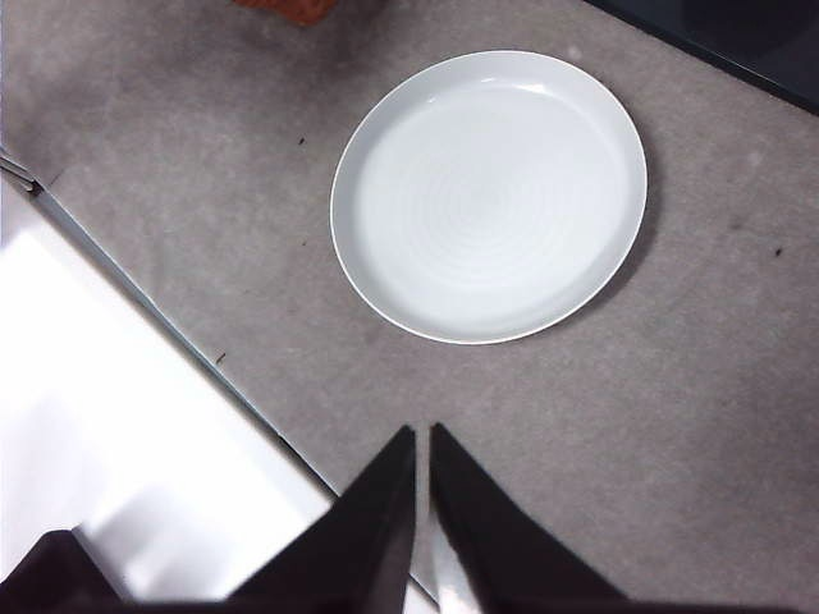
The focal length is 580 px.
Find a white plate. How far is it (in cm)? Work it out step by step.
Position in the image: (488, 201)
Edge pixels: (375, 309), (600, 84)
Size in the image = sqrt((600 - 375)^2 + (309 - 84)^2) = 318 px
Physical size: about 18.6 cm
Depth = focal length * physical size / size in the image = 580 * 18.6 / 318 = 33.9 cm
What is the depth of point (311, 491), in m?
0.34
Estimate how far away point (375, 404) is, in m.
0.34
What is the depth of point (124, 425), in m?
0.38
